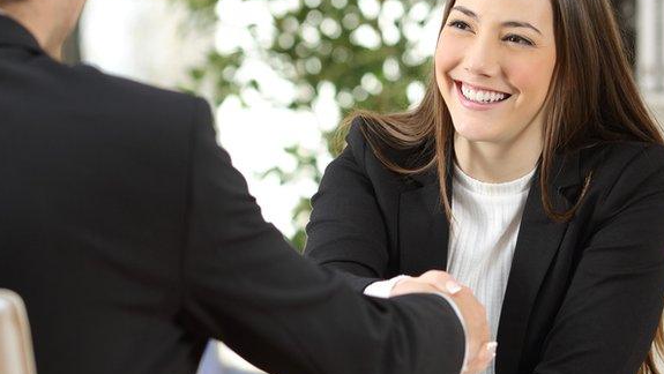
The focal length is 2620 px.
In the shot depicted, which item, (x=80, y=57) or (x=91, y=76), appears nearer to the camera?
(x=91, y=76)

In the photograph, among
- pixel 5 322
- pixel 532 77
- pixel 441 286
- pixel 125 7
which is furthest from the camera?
pixel 125 7

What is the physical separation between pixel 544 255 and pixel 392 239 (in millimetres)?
337

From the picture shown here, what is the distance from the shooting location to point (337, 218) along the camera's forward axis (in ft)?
13.7

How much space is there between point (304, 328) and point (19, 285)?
320 millimetres

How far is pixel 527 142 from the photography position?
422 centimetres

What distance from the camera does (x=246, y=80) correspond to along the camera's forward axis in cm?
756

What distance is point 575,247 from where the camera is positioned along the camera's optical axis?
3.99m

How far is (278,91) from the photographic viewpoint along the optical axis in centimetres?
755

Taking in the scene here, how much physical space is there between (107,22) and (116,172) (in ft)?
19.0

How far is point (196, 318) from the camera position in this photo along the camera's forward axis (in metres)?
2.33

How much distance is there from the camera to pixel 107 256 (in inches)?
86.4

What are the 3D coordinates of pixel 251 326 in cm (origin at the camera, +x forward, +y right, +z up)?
(235, -7, -12)

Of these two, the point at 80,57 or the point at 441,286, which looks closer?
the point at 441,286

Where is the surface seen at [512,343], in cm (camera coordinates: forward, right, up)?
(392, 27, -23)

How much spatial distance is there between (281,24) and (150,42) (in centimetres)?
74

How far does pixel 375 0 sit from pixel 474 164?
11.0 ft

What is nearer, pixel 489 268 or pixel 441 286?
pixel 441 286

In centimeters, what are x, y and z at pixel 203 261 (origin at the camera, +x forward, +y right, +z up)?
(226, -11, -6)

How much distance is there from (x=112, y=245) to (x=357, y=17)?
5.28 meters

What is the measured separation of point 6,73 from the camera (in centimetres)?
222

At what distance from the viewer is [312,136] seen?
24.7 ft

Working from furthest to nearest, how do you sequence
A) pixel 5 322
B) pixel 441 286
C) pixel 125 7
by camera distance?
pixel 125 7
pixel 441 286
pixel 5 322
